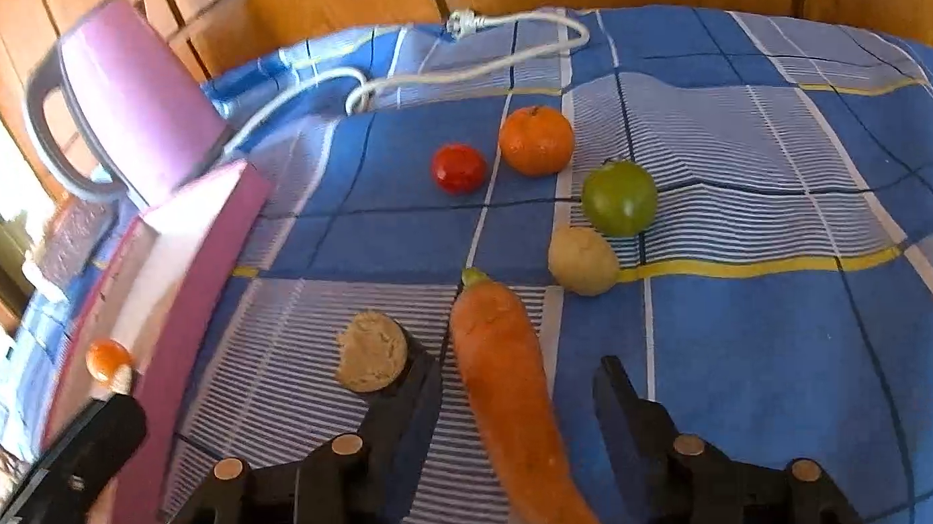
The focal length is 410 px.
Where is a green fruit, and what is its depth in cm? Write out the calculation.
Location: (620, 190)
Edge pixels: (619, 160), (619, 237)
Size in pixels = 237 − 160 = 77 px
Physical size ≈ 3.3 cm
Depth = focal length × physical size / size in pixels = 410 × 3.3 / 77 = 17.6 cm
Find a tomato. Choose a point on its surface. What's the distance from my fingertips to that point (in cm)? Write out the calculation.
Where the fingertips would meet: at (520, 369), depth ≈ 12.9 cm
Tomato: at (459, 170), depth ≈ 21.0 cm
Ahead = object depth − fingertip depth = 21.0 − 12.9 = 8.1 cm
Right of the fingertips ≈ -3.1 cm
Down from the fingertips ≈ -8.1 cm
Straight-line distance = √(ahead² + right² + down²) = √(8.1² + (-3.1)² + (-8.1)²) = 11.9 cm
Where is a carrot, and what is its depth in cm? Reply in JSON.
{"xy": [497, 348], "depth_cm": 13.0}
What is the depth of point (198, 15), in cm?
36.8
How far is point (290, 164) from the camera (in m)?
0.280
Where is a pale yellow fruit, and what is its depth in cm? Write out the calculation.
Location: (583, 260)
Edge pixels: (548, 261), (617, 261)
Size in pixels = 617 − 548 = 69 px
Physical size ≈ 2.7 cm
Depth = focal length × physical size / size in pixels = 410 × 2.7 / 69 = 16.0 cm
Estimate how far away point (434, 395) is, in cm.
10.3
